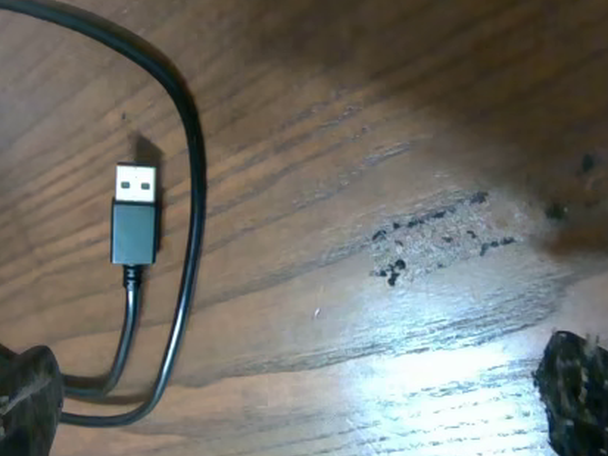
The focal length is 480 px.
Operator: Does the gap between the lens and the spot at pixel (217, 91) exceed 4 in?
Robot: yep
Operator: What's the distance from my viewpoint to the spot at pixel (471, 181), in inches? Leave out the unit.
Robot: 5
Operator: Say the depth of the spot at pixel (258, 206). In inches, please. Leave out the unit.
Robot: 6
Operator: What's the depth of the spot at pixel (137, 5) in this frame, in inches? Leave out the unit.
Robot: 5
Operator: is the spot at pixel (283, 66) further away than 3 in from cam
Robot: yep
Operator: Report the depth value at the spot at pixel (333, 66). In inches, please. Leave out the unit.
Robot: 5
Operator: dist the spot at pixel (510, 361) to the spot at pixel (333, 66), in inches? Leave out the unit.
Robot: 4
